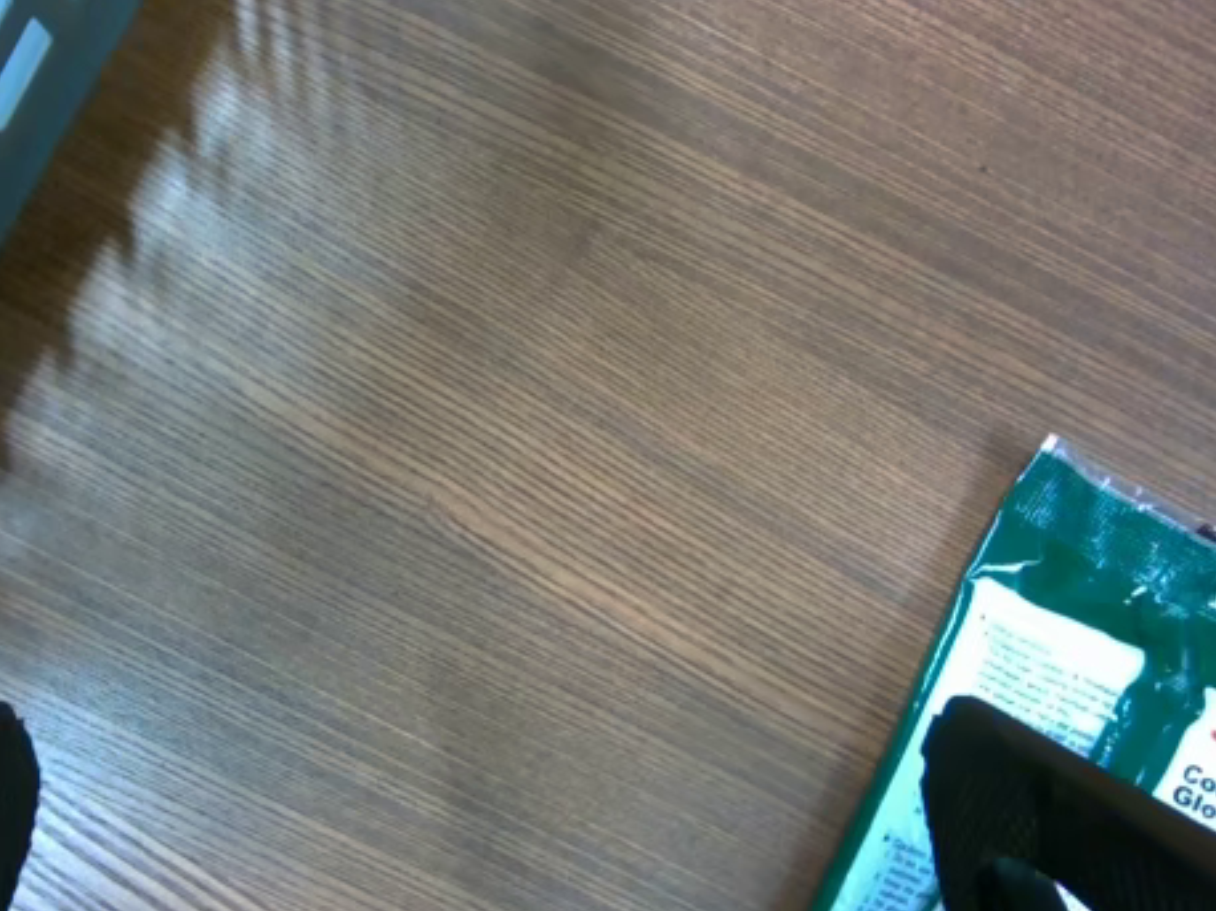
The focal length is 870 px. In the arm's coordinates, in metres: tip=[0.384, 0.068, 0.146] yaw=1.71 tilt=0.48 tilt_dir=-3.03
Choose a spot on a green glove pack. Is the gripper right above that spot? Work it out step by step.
Green glove pack: pixel (1135, 633)
Where the gripper would land: (474, 572)
Error right in the image ~ 0.192 m
Error up in the image ~ -0.016 m
Image right, in the arm's axes = (cos(yaw), sin(yaw)) = (cos(1.71), sin(1.71)) = (-0.139, 0.990)
Image up, in the arm's axes = (-sin(yaw), cos(yaw)) = (-0.990, -0.139)
Move = error right * image right + error up * image up = 0.192 * (-0.139, 0.990) + (-0.016) * (-0.990, -0.139) = (-0.011, 0.192) m
Goal = tip + move = (0.384, 0.068) + (-0.011, 0.192) = (0.373, 0.260) m
Length of the move = sqrt((-0.011)**2 + 0.192**2) = 0.192 m
Lined up (within 0.02 m)? 0.192 >= 0.02, so no
